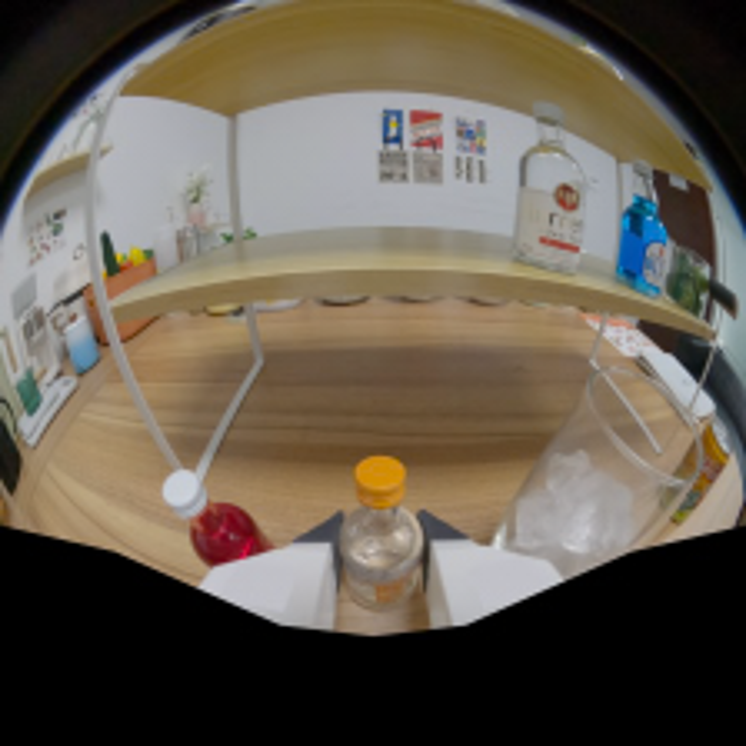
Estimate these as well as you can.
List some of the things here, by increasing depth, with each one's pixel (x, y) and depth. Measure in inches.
- clear glass liquor bottle: [551, 211]; 3.8 in
- red bottle with white cap: [218, 531]; 4.0 in
- wooden shelf: [371, 261]; 4.4 in
- white flower vase: [198, 214]; 39.1 in

